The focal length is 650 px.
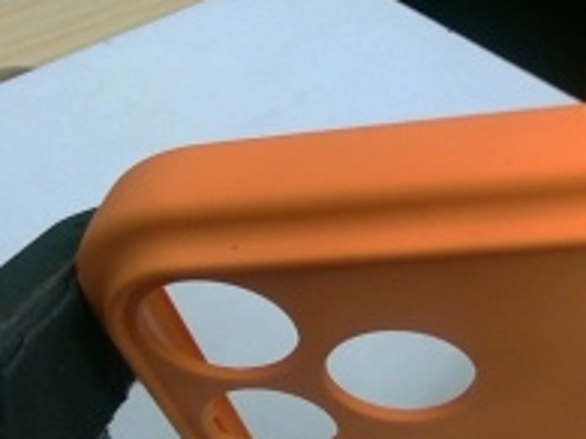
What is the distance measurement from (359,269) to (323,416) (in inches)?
7.88

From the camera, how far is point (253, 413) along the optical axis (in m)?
0.25

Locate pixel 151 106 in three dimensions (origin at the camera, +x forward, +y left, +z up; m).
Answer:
(0.352, 0.072, 0.059)

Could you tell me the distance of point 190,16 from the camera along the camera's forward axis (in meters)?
0.41

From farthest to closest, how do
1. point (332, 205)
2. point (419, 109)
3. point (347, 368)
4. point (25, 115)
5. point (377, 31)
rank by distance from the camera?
point (377, 31) > point (419, 109) > point (25, 115) > point (347, 368) > point (332, 205)

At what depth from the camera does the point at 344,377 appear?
261mm

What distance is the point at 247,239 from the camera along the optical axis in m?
0.06

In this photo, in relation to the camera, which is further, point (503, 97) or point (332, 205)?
point (503, 97)

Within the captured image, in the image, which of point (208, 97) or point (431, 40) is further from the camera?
point (431, 40)

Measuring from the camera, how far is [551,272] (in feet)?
0.19

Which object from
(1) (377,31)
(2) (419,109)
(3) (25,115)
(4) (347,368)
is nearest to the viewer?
(4) (347,368)

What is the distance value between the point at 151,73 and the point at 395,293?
330mm

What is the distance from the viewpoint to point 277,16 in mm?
427

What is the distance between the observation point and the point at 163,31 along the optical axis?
39.9 cm

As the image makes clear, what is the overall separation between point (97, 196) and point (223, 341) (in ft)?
0.31

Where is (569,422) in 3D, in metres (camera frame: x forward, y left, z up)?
(0.075, -0.033, -0.024)

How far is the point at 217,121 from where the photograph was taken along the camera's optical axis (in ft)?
1.15

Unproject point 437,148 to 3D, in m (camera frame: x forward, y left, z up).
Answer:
(0.061, -0.014, 0.007)

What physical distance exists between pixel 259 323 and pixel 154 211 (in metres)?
0.21

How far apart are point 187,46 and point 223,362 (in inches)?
8.16

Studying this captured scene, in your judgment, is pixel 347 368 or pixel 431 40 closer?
pixel 347 368

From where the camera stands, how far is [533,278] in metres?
0.06
